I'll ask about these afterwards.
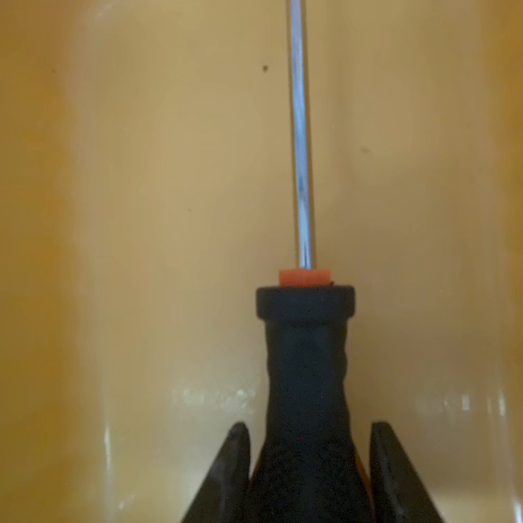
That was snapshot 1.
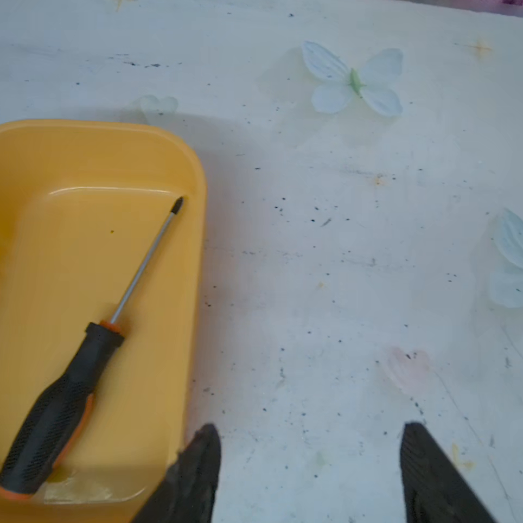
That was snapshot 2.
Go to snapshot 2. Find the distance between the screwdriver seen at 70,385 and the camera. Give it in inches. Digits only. 8.9
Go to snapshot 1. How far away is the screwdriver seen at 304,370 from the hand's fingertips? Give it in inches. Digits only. 1.0
